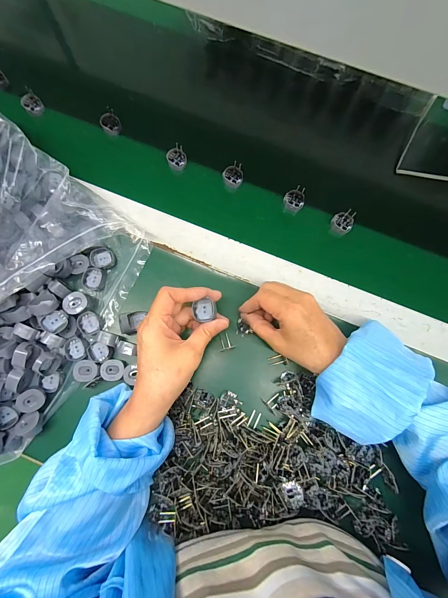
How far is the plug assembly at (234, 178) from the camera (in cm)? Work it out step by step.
Edge pixels: (234, 161), (234, 191)
Real span ≈ 4.4 cm
Span in the image = 191 - 161 = 30 px
Focal length ≈ 280 px
Depth = focal length * real span / span in the image = 280 * 4.4 / 30 = 41.1 cm
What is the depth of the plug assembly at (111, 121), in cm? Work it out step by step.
Edge pixels: (103, 113), (118, 135)
Real span ≈ 3.9 cm
Span in the image = sqrt((118 - 103)^2 + (135 - 113)^2) = 27 px
Depth = focal length * real span / span in the image = 280 * 3.9 / 27 = 40.4 cm
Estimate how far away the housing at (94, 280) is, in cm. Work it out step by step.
Edge pixels: (82, 279), (106, 279)
Real span ≈ 3.2 cm
Span in the image = 106 - 82 = 24 px
Depth = focal length * real span / span in the image = 280 * 3.2 / 24 = 37.3 cm
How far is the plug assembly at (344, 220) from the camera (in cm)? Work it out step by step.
Edge pixels: (343, 212), (343, 235)
Real span ≈ 3.4 cm
Span in the image = 235 - 212 = 23 px
Depth = focal length * real span / span in the image = 280 * 3.4 / 23 = 41.4 cm
